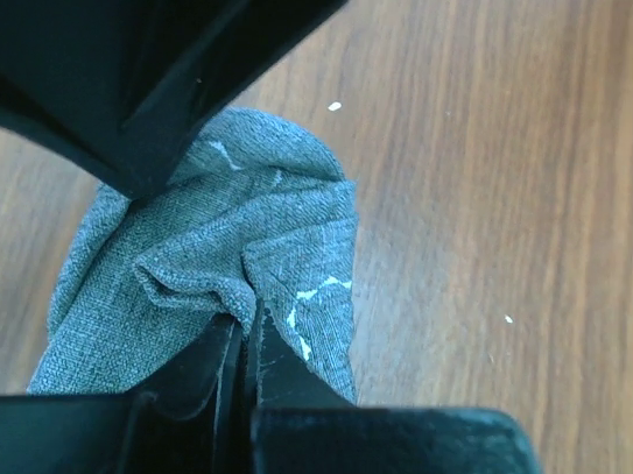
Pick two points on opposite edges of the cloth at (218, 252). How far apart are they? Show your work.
Real span ≈ 9.4 cm
Edges: (70, 249), (352, 255)
Span in the image = √((352 - 70)² + (255 - 249)²) = 282 px
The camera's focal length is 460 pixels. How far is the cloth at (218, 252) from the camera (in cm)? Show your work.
Distance = focal length · real span / span in the image = 460 · 9.4 / 282 = 15.3 cm
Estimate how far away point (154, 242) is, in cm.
15.5
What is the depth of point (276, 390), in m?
0.08
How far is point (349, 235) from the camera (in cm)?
16.4
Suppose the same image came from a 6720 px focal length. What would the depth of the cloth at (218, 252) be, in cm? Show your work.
Distance = focal length · real span / span in the image = 6720 · 9.4 / 282 = 224.0 cm
